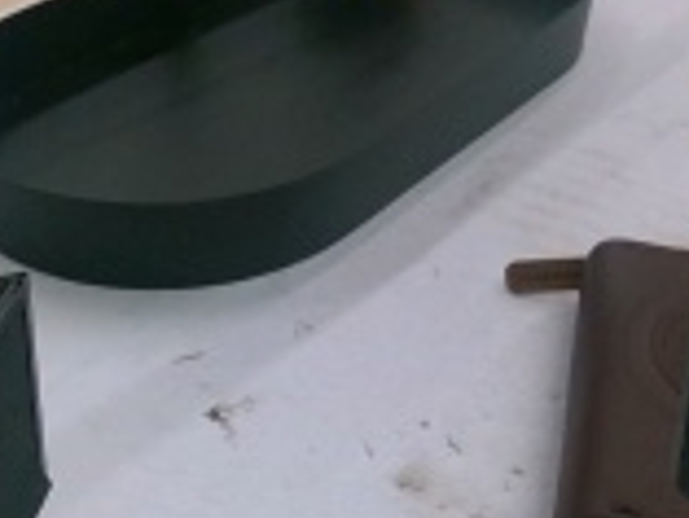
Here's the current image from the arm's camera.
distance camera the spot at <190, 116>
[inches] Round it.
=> 14 inches
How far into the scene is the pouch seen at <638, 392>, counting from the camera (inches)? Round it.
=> 8 inches
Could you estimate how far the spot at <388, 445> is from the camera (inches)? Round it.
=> 9 inches
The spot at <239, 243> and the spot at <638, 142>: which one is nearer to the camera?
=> the spot at <239, 243>
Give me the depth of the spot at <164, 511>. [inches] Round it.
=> 8 inches
